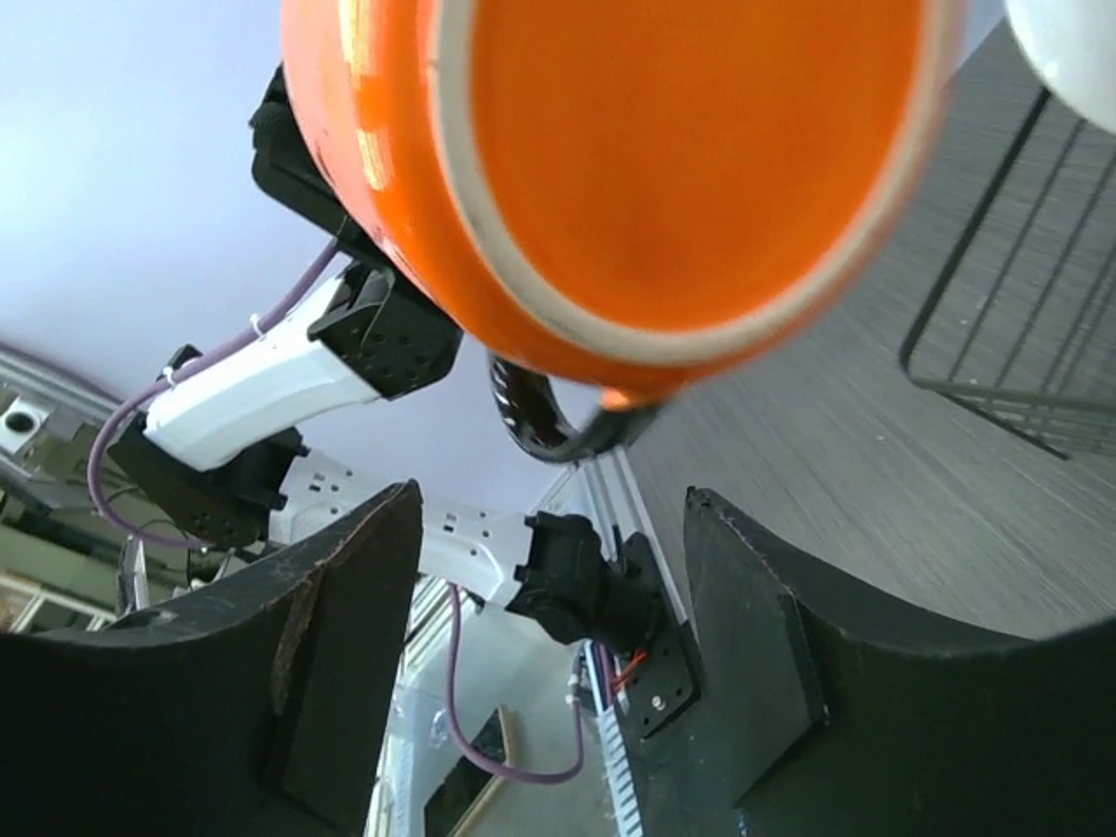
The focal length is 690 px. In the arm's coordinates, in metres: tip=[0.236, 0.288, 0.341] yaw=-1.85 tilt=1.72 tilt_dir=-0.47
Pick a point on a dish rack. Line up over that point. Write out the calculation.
Dish rack: at (1013, 332)
Going straight down, the gripper lands: right of the picture
Error right in the picture ≈ 0.101 m (measured in the arm's xy plane; from this camera angle, the point appears left of the landing spot)
Error up in the picture ≈ 0.294 m
Picture right, in the arm's axes = (cos(yaw), sin(yaw)) = (cos(-1.85), sin(-1.85)) = (-0.276, -0.961)
Picture up, in the arm's axes = (-sin(yaw), cos(yaw)) = (0.961, -0.276)
Move = error right · picture right + error up · picture up = 0.101 · (-0.276, -0.961) + 0.294 · (0.961, -0.276) = (0.255, -0.178) m
Target = tip + move = (0.236, 0.288) + (0.255, -0.178) = (0.491, 0.110) m
Length of the move = √(0.255² + (-0.178)²) = 0.311 m
Lined up already (within 0.02 m)? 0.311 ≥ 0.02, so no
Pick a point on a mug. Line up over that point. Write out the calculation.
Mug: at (633, 190)
Going straight down, the gripper lands: right of the picture
Error right in the picture ≈ 0.067 m (measured in the arm's xy plane; from this camera angle, the point appears left of the landing spot)
Error up in the picture ≈ -0.026 m
Picture right, in the arm's axes = (cos(yaw), sin(yaw)) = (cos(-1.85), sin(-1.85)) = (-0.276, -0.961)
Picture up, in the arm's axes = (-sin(yaw), cos(yaw)) = (0.961, -0.276)
Move = error right · picture right + error up · picture up = 0.067 · (-0.276, -0.961) + (-0.026) · (0.961, -0.276) = (-0.043, -0.057) m
Target = tip + move = (0.236, 0.288) + (-0.043, -0.057) = (0.193, 0.231) m
Length of the move = √((-0.043)² + (-0.057)²) = 0.071 m
Lined up already (within 0.02 m)? 0.071 ≥ 0.02, so no
